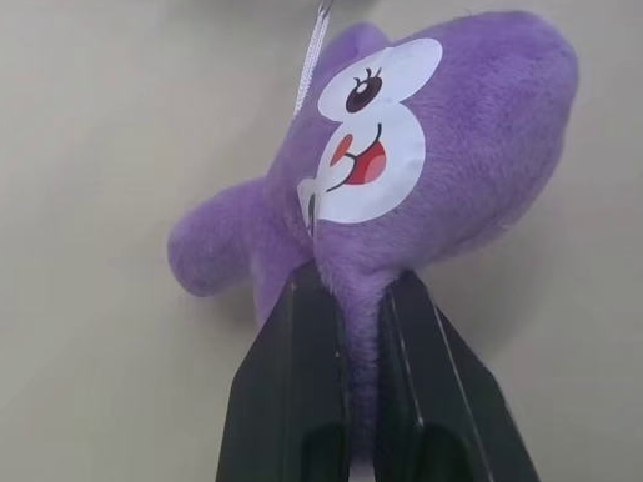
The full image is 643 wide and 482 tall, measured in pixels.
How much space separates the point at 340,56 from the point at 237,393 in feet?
0.328

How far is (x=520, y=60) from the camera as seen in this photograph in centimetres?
8.8

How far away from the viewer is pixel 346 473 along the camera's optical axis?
0.203 feet

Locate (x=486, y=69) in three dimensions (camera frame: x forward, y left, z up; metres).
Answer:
(0.088, -0.030, 0.031)

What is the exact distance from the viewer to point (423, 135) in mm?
87

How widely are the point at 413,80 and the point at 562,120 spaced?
2.8 cm

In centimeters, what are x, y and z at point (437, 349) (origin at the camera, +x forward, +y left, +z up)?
(6.6, -1.5, -1.4)

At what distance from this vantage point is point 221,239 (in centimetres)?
13.2

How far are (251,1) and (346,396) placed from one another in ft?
0.646

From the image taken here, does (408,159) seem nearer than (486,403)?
No

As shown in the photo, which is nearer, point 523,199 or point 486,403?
point 486,403

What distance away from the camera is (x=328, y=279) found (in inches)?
3.11

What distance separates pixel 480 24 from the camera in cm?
9.8

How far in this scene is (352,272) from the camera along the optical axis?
0.260 feet

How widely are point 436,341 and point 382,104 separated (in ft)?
0.161

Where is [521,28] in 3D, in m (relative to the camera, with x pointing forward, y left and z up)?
(0.092, -0.038, 0.040)

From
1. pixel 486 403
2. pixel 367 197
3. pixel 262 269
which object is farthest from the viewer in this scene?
pixel 262 269

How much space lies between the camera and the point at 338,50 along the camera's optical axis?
0.450 ft

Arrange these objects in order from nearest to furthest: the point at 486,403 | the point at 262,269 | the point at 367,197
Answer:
the point at 486,403 < the point at 367,197 < the point at 262,269

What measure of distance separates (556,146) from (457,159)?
0.022m

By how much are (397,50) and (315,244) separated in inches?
1.89

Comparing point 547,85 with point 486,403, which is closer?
point 486,403

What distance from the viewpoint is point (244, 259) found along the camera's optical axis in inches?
5.03
